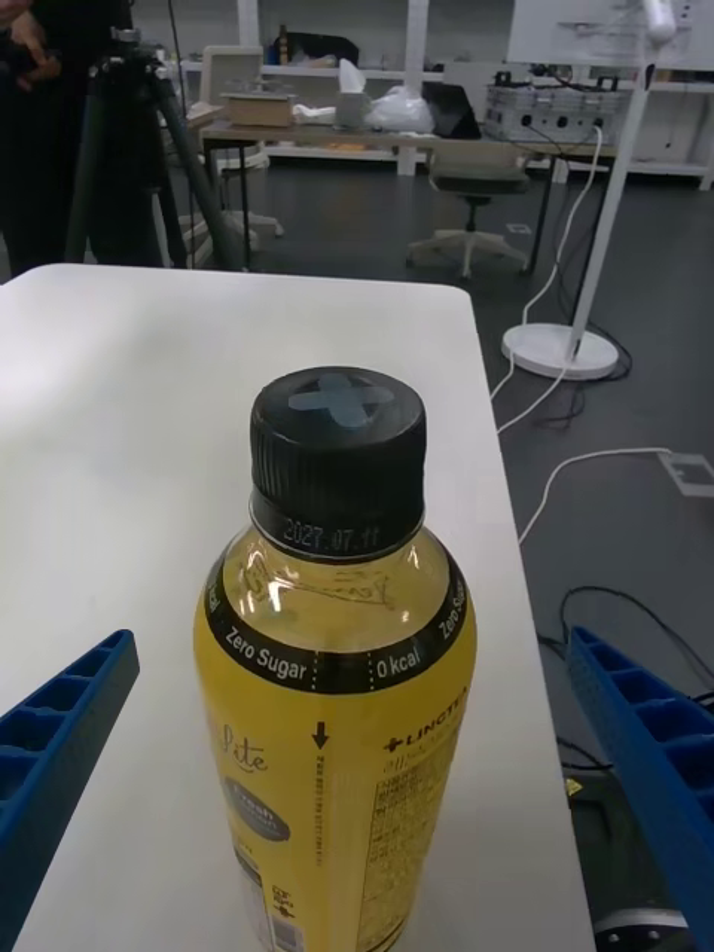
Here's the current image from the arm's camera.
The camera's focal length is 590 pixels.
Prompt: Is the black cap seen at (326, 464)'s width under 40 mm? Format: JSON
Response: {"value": true}

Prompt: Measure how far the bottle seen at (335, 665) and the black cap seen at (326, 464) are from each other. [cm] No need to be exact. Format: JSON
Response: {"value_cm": 4}

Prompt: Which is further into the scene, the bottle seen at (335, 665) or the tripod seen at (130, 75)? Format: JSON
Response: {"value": "tripod"}

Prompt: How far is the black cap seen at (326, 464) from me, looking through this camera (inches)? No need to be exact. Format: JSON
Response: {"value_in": 4}

